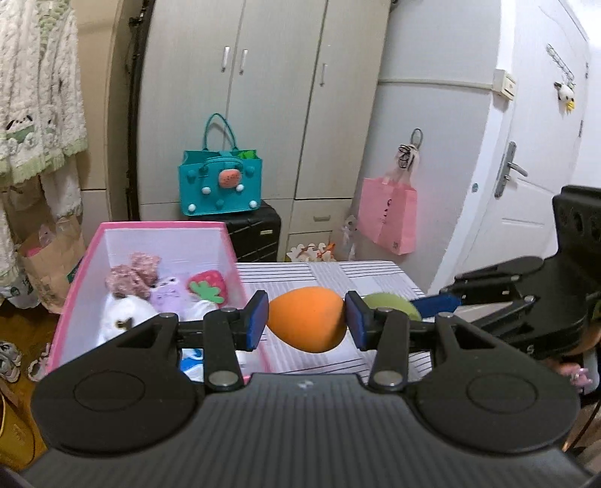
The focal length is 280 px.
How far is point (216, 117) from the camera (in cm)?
98.4
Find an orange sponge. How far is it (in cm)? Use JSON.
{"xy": [308, 319], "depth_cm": 14.9}
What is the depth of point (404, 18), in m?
1.001
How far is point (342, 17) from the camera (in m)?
0.969
